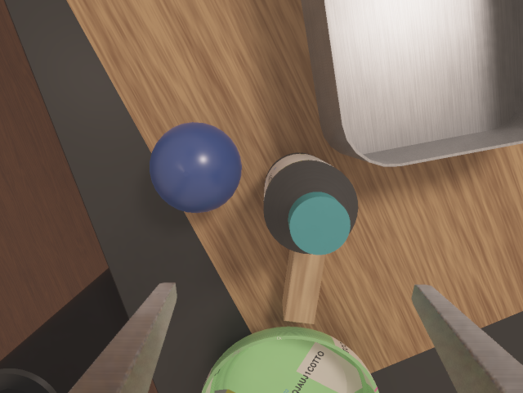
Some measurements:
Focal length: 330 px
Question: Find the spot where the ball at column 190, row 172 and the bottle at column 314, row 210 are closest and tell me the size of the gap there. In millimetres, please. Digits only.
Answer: 19

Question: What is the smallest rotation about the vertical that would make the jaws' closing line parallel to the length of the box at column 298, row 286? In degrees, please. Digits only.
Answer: 83

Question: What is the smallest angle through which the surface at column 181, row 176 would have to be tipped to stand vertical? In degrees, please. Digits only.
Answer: 82

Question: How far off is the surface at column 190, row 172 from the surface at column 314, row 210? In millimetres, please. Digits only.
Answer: 91

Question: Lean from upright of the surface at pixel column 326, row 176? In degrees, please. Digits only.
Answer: 33

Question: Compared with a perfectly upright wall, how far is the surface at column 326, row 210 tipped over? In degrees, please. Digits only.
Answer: 90

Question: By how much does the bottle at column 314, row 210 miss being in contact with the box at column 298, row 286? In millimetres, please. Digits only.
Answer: 15

